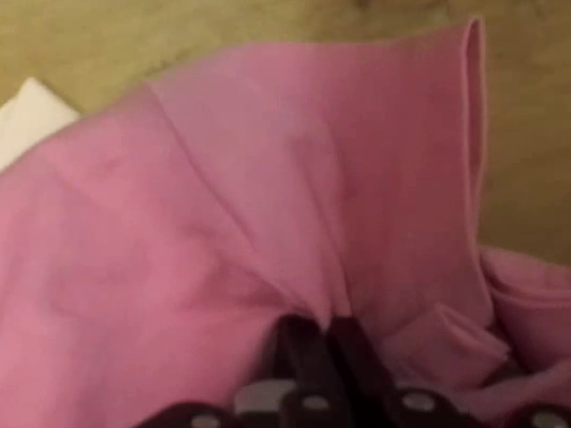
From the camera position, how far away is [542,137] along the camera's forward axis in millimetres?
188

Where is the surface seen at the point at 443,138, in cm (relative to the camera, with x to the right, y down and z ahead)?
(3.3, -1.6, 17.3)

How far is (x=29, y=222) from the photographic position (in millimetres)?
167

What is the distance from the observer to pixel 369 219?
17.2 cm

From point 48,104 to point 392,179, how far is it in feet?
0.29

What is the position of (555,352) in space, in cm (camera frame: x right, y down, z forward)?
(5.6, 2.9, 17.3)

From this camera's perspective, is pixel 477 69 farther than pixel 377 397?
Yes

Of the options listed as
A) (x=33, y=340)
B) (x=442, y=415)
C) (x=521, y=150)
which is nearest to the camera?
(x=442, y=415)

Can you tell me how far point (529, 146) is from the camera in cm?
18.8

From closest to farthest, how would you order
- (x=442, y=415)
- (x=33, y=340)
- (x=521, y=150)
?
(x=442, y=415), (x=33, y=340), (x=521, y=150)

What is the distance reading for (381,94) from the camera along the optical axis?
175mm

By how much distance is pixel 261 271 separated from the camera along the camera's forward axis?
0.539 feet

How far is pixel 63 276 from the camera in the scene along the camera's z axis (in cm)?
16.3

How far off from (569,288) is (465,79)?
49 millimetres

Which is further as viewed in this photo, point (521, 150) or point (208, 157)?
point (521, 150)

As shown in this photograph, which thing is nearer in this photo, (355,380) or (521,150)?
(355,380)

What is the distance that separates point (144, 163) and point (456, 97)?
0.07 metres

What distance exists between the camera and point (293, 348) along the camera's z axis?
151 millimetres

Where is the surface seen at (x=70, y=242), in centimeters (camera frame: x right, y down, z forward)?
(-4.6, 0.6, 16.5)

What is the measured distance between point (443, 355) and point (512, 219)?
1.48 inches

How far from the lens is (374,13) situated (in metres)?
0.20

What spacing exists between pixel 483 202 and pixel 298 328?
5.6 cm

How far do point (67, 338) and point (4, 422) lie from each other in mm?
21
